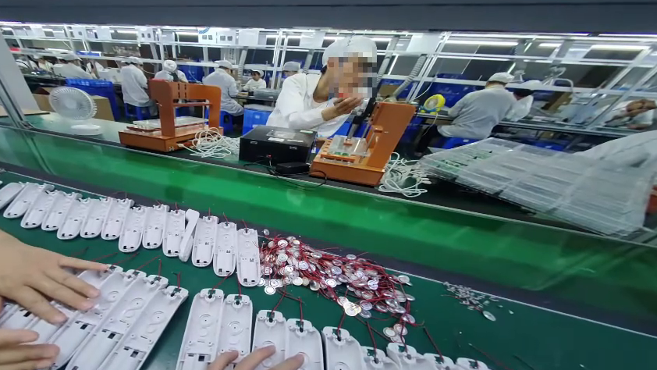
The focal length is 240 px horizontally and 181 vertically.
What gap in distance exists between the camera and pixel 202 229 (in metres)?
0.379

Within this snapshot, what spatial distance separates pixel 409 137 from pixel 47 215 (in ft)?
15.213

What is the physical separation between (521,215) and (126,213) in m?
0.970

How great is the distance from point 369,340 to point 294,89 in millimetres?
1199

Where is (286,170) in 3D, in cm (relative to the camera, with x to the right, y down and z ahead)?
(-12.9, -5.8, 74.0)

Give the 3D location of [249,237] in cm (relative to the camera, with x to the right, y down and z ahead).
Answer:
(-13.3, 12.1, 39.2)

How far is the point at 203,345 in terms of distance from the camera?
0.211m

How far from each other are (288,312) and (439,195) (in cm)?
67.8

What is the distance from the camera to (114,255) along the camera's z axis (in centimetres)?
28.2

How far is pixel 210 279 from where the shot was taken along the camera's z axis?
0.973 feet

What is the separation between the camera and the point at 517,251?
82.1 cm

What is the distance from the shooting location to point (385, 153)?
2.516ft

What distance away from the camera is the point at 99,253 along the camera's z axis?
0.276m

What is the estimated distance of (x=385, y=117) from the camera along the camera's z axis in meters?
0.735

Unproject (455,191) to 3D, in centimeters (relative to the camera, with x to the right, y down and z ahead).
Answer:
(34.0, 3.2, 84.6)

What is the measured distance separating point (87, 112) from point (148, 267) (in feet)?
3.246

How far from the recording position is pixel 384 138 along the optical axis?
75.4 centimetres

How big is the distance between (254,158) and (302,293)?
25.24 inches
